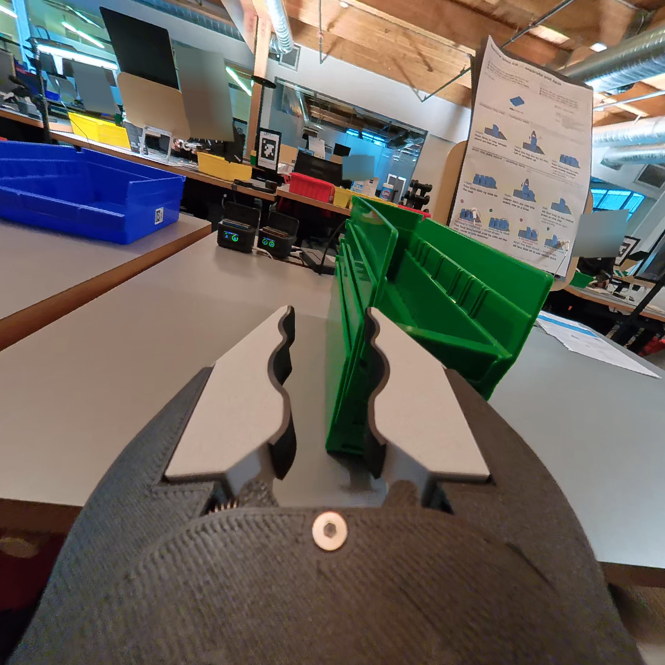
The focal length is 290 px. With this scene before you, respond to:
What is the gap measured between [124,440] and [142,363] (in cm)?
9.2

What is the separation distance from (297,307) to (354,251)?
0.723ft

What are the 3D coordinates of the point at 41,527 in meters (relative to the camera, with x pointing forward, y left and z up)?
(0.172, 0.174, -0.117)

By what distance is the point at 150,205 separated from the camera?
54.2cm

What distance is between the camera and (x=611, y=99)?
469.7cm

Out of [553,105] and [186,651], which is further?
[553,105]

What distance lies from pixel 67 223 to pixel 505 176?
30.93 inches

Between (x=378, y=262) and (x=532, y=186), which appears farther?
(x=532, y=186)

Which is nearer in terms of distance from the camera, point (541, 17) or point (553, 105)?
point (553, 105)

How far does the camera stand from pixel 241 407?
78 millimetres

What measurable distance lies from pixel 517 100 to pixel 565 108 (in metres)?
0.120

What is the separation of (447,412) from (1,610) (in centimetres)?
95.4

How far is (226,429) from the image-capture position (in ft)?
0.237

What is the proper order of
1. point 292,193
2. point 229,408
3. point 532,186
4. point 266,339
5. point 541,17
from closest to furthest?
point 229,408 → point 266,339 → point 532,186 → point 292,193 → point 541,17

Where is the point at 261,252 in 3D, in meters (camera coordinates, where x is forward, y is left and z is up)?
(0.697, 0.171, 0.192)

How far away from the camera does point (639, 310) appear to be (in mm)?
1282

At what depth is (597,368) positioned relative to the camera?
632 mm

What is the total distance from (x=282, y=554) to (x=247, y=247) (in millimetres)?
673

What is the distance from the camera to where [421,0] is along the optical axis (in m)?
4.104

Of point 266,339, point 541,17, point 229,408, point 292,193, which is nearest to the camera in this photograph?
point 229,408

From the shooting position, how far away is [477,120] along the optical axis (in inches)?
22.33

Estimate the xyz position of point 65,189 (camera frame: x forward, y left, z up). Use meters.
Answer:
(0.591, 0.543, 0.290)

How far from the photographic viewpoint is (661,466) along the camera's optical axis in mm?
364
